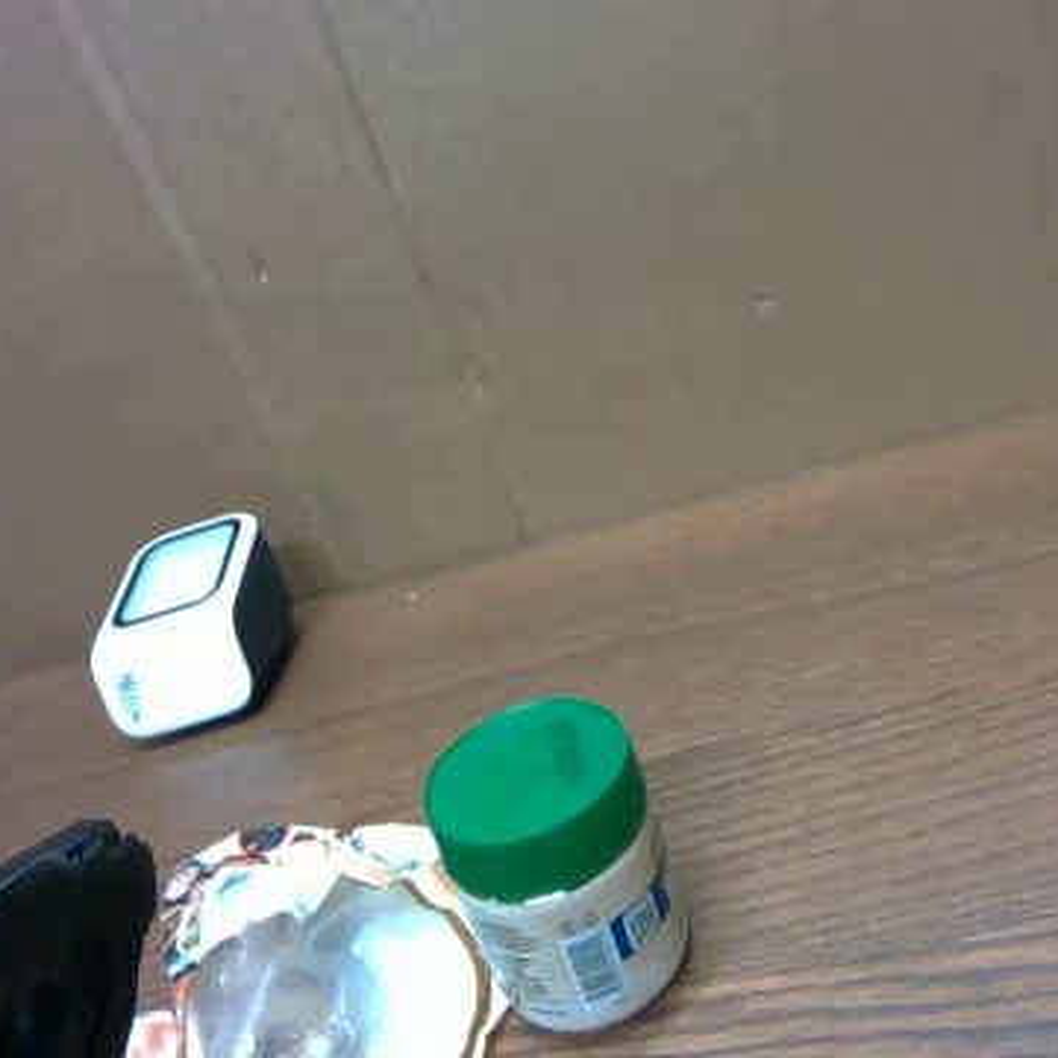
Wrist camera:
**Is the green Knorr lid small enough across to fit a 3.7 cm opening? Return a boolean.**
false

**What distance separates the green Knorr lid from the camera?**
approx. 28.2 cm

